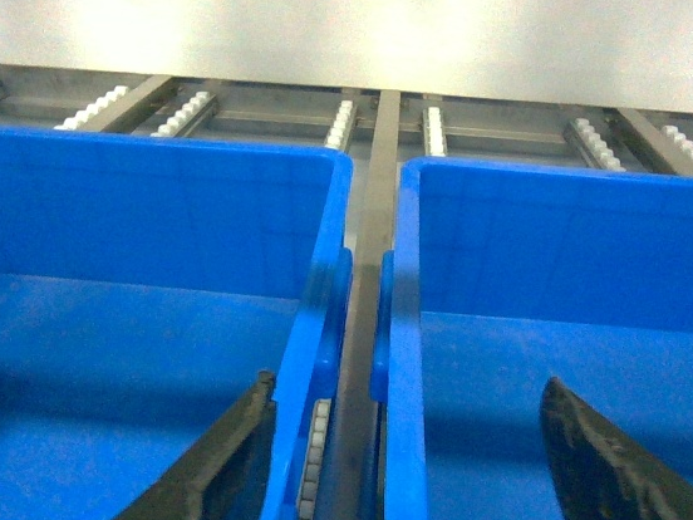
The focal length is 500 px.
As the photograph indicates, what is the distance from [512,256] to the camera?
0.442 metres

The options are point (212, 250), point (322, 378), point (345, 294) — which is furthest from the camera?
point (212, 250)

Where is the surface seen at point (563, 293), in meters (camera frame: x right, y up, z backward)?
(0.200, -0.031, -0.462)

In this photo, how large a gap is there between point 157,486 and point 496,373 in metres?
0.403

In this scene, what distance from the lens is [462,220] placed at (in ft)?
1.394

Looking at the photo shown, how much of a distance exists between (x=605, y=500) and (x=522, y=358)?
39.5 centimetres

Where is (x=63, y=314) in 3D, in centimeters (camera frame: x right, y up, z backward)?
(-26.6, -5.2, -48.2)

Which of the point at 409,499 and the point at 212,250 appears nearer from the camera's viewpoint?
the point at 409,499

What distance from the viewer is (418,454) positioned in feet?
0.637

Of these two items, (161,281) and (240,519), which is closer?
(240,519)

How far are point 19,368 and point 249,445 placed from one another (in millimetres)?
444

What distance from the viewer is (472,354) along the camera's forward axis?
0.451 metres

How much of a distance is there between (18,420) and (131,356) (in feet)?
0.304

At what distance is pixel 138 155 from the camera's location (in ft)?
1.381

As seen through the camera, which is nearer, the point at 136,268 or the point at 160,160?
the point at 160,160

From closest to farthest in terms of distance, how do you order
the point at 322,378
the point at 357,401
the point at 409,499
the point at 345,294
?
the point at 409,499 → the point at 322,378 → the point at 345,294 → the point at 357,401

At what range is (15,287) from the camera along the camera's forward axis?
1.673 feet

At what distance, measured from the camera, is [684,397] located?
0.420 meters

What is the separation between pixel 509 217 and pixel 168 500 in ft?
1.286

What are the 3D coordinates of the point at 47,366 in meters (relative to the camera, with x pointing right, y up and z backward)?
(-0.256, -0.091, -0.437)

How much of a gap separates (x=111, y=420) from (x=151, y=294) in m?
0.140

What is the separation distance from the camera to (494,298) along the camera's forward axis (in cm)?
47.2

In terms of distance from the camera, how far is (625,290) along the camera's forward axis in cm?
45.4
